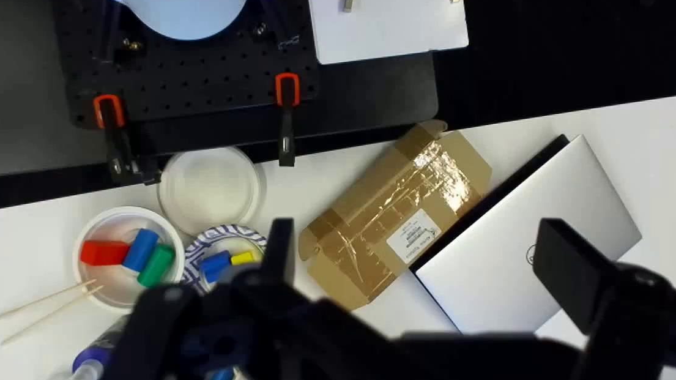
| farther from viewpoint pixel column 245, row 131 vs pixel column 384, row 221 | pixel column 384, row 221 |
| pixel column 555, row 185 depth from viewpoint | 75 cm |
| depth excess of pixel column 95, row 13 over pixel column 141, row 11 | 7 cm |
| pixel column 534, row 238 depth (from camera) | 75 cm |
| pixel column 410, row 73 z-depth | 58 cm |
